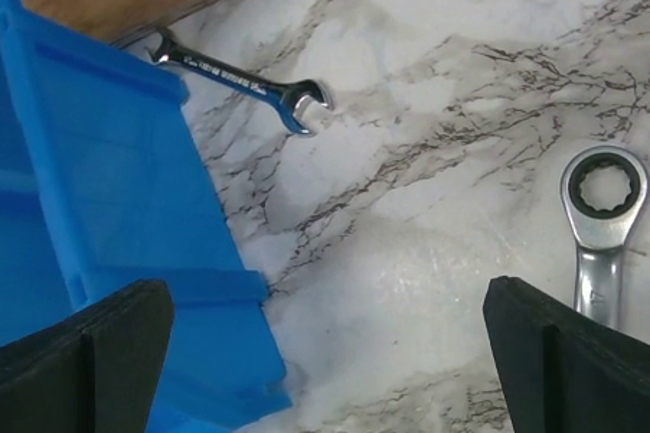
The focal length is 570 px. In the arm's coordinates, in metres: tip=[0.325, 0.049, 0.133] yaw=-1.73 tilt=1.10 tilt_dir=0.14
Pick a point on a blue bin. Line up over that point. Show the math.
Blue bin: at (49, 184)
Going straight down, the gripper lands at: (470, 293)
Error right in the picture: about -0.135 m
Error up in the picture: about 0.044 m
Picture right, in the arm's axes = (cos(yaw), sin(yaw)) = (cos(-1.73), sin(-1.73)) = (-0.159, -0.987)
Picture up, in the arm's axes = (-sin(yaw), cos(yaw)) = (0.987, -0.159)
Move = error right * picture right + error up * picture up = -0.135 * (-0.159, -0.987) + 0.044 * (0.987, -0.159) = (0.065, 0.126) m
New position = tip + move = (0.325, 0.049) + (0.065, 0.126) = (0.390, 0.175) m
Length of the move = sqrt(0.065^2 + 0.126^2) = 0.142 m
Lined up before the move (within 0.02 m)? 0.142 >= 0.02, so no
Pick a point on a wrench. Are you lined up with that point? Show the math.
Wrench: at (290, 97)
Going straight down, the gripper lands at: (470, 293)
Error right in the picture: about -0.091 m
Error up in the picture: about 0.105 m
Picture right, in the arm's axes = (cos(yaw), sin(yaw)) = (cos(-1.73), sin(-1.73)) = (-0.159, -0.987)
Picture up, in the arm's axes = (-sin(yaw), cos(yaw)) = (0.987, -0.159)
Move = error right * picture right + error up * picture up = -0.091 * (-0.159, -0.987) + 0.105 * (0.987, -0.159) = (0.118, 0.073) m
New position = tip + move = (0.325, 0.049) + (0.118, 0.073) = (0.443, 0.122) m
Length of the move = sqrt(0.118^2 + 0.073^2) = 0.139 m
Lined up (within 0.02 m)? 0.139 >= 0.02, so no
